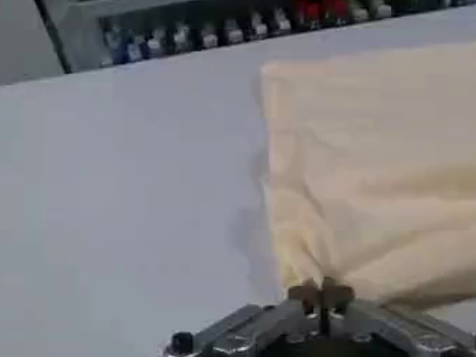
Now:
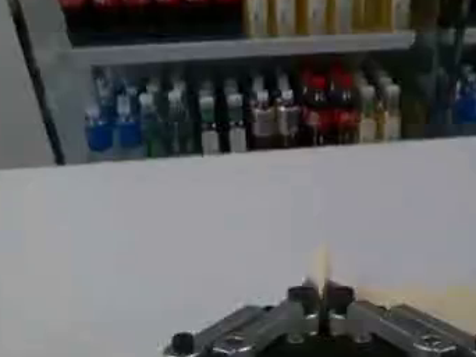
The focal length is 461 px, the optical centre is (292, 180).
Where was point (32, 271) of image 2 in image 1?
[89, 130]
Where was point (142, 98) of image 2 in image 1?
[150, 43]
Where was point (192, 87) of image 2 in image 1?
[195, 29]
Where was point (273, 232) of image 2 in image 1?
[269, 89]
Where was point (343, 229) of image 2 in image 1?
[323, 82]
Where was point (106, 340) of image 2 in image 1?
[151, 157]
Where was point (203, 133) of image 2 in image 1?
hidden
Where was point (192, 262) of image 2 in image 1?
[208, 112]
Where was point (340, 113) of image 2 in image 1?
hidden
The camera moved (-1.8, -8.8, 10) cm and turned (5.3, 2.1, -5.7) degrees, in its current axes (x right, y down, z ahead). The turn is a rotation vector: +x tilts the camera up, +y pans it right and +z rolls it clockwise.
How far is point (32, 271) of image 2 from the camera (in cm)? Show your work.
In image 1: (89, 130)
Lens distortion: small
Corrected for the turn = (89, 130) rotated by (-5.3, -2.1, 5.7) degrees = (74, 151)
Parallax in y = 151 - 271 = -120 px
Pixels from centre = 151 - 180 = -29 px
Depth = (focal length · move down - pixels from centre · move ahead) / parallax = (461 · (-8.8) - (-29) · 10) / (-120) = (-4056.8 - (-290)) / (-120) = -3766.8 / (-120) = 31.4 cm
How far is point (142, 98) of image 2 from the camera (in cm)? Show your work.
In image 1: (150, 43)
Lens distortion: small
Corrected for the turn = (150, 43) rotated by (-5.3, -2.1, 5.7) degrees = (147, 73)
Parallax in y = 73 - 98 = -25 px
Pixels from centre = 73 - 180 = -107 px
Depth = (focal length · move down - pixels from centre · move ahead) / parallax = (461 · (-8.8) - (-107) · 10) / (-25) = (-4056.8 - (-1070)) / (-25) = -2986.8 / (-25) = 119.5 cm
